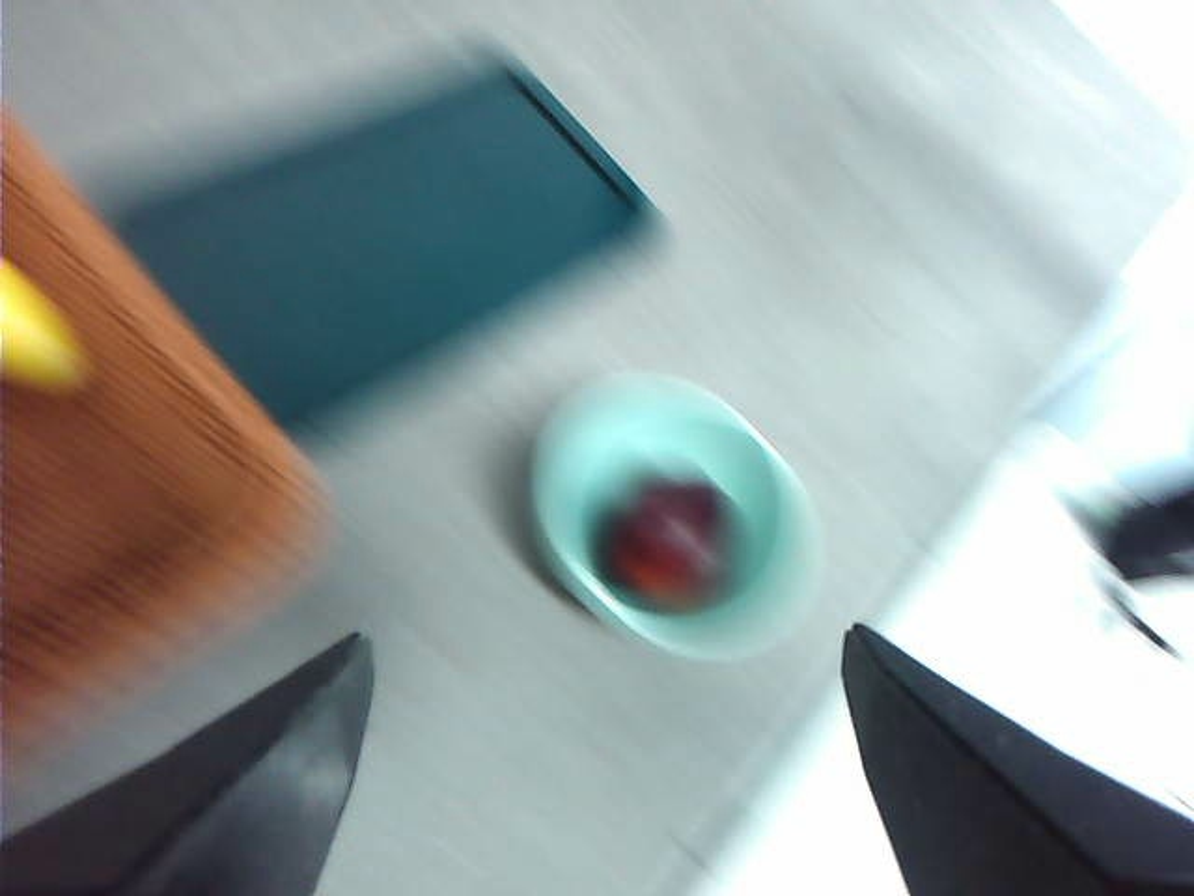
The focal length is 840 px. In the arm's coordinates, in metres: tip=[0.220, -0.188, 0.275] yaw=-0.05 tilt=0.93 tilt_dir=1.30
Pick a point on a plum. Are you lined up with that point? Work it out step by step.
Plum: pixel (666, 542)
Going straight down, the gripper lands at: (432, 846)
Offset right in the image: about 0.082 m
Offset up in the image: about 0.114 m
Image right, in the arm's axes = (cos(yaw), sin(yaw)) = (cos(-0.05), sin(-0.05)) = (0.999, -0.050)
Image up, in the arm's axes = (-sin(yaw), cos(yaw)) = (0.050, 0.999)
Move = offset right * image right + offset up * image up = 0.082 * (0.999, -0.050) + 0.114 * (0.050, 0.999) = (0.088, 0.110) m
Target = tip + move = (0.220, -0.188) + (0.088, 0.110) = (0.308, -0.078) m
Distance to move = sqrt(0.088^2 + 0.110^2) = 0.141 m
Lined up (within 0.02 m)? 0.141 >= 0.02, so no
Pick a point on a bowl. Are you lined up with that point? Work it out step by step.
Bowl: pixel (765, 542)
Going straight down, the gripper lands at: (432, 846)
Offset right in the image: about 0.139 m
Offset up in the image: about 0.129 m
Image right, in the arm's axes = (cos(yaw), sin(yaw)) = (cos(-0.05), sin(-0.05)) = (0.999, -0.050)
Image up, in the arm's axes = (-sin(yaw), cos(yaw)) = (0.050, 0.999)
Move = offset right * image right + offset up * image up = 0.139 * (0.999, -0.050) + 0.129 * (0.050, 0.999) = (0.145, 0.122) m
Target = tip + move = (0.220, -0.188) + (0.145, 0.122) = (0.365, -0.066) m
Distance to move = sqrt(0.145^2 + 0.122^2) = 0.189 m
Lined up (within 0.02 m)? 0.189 >= 0.02, so no
